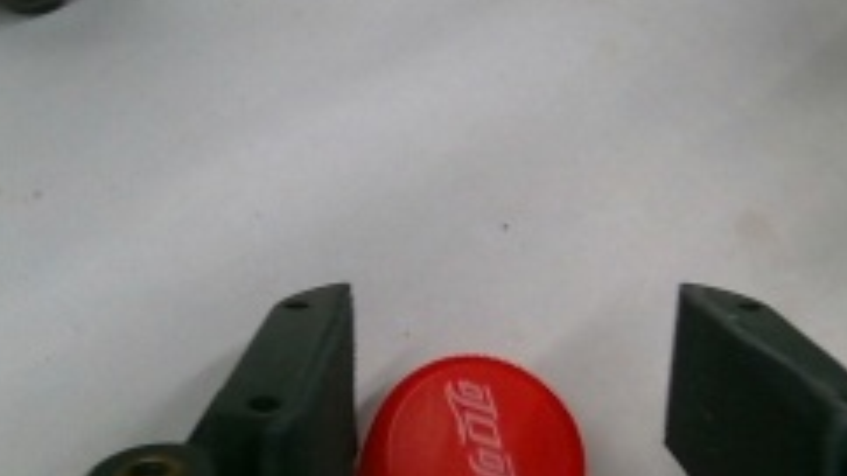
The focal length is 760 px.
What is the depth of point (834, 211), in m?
0.142
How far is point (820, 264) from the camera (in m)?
0.136
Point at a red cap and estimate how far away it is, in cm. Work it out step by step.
Position in the image: (474, 453)
Edges: (362, 470), (582, 470)
Size in pixels = 582 - 362 = 220 px
Physical size: about 2.6 cm
Distance from the camera = focal length * physical size / size in pixels = 760 * 2.6 / 220 = 9.0 cm
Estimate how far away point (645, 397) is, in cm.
11.7
